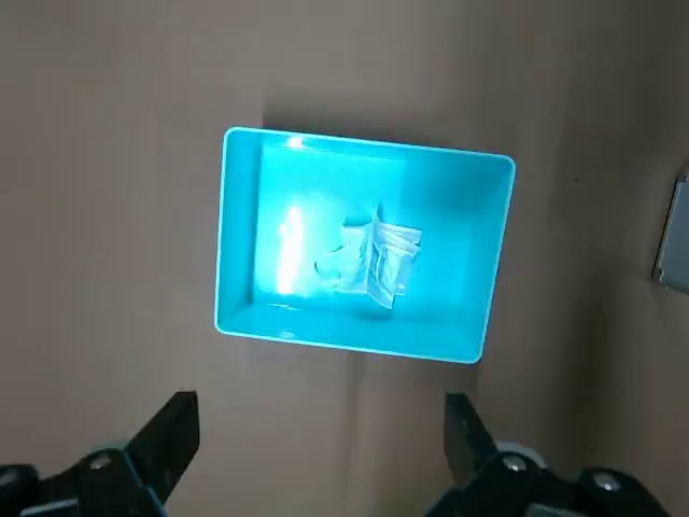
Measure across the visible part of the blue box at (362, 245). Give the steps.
Real span ~ 32.8 cm
Endpoints: (219, 230), (498, 261)
Apparent span = sqrt((498 - 219)**2 + (261 - 230)**2) = 281 px
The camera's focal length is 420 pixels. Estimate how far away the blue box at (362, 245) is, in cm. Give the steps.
Distance from the camera = focal length * real span / apparent span = 420 * 32.8 / 281 = 49.0 cm
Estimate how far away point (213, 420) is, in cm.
63.7
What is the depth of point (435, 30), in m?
0.524
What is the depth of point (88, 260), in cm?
60.2
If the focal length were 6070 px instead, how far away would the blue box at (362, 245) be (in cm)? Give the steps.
Distance from the camera = focal length * real span / apparent span = 6070 * 32.8 / 281 = 708.5 cm
